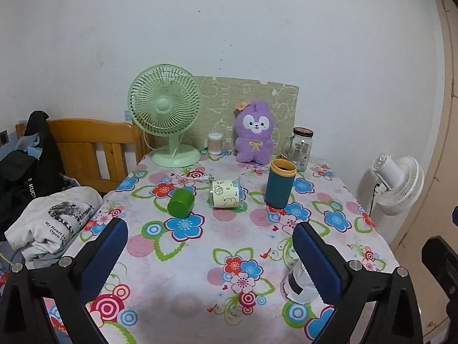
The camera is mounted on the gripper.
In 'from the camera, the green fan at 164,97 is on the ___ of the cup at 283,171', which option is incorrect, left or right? Right
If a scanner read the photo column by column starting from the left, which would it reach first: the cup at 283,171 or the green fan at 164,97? The green fan
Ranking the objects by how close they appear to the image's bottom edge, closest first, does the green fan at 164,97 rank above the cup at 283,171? No
